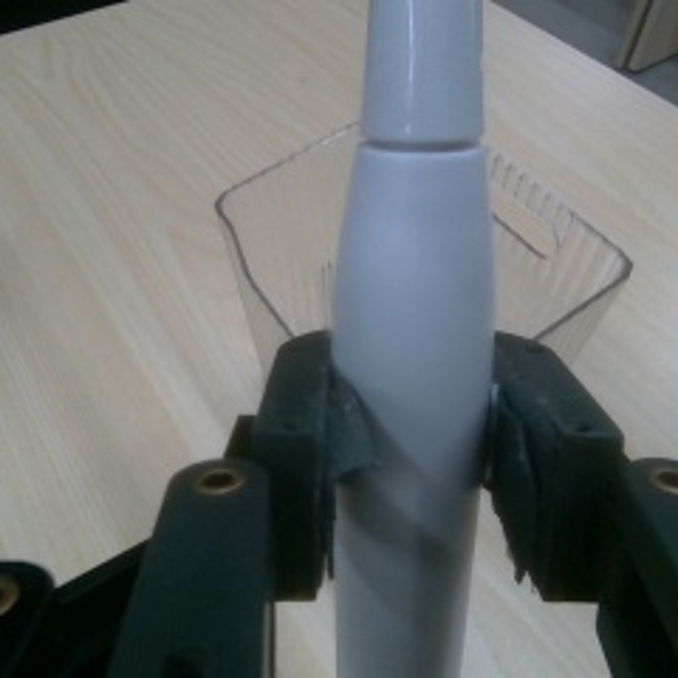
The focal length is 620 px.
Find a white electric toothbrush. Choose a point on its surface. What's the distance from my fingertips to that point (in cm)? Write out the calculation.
Where the fingertips would meet: at (400, 374), depth ≈ 11.2 cm
White electric toothbrush: at (413, 298), depth ≈ 8.3 cm
Ahead = object depth - fingertip depth = 8.3 - 11.2 = -2.9 cm
Right of the fingertips ≈ -0.1 cm
Down from the fingertips ≈ -1.2 cm
Total distance = √(ahead² + right² + down²) = √((-2.9)² + (-0.1)² + (-1.2)²) = 3.1 cm
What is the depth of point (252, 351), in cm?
30.2
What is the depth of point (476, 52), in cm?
8.0
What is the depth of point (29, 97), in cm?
43.7
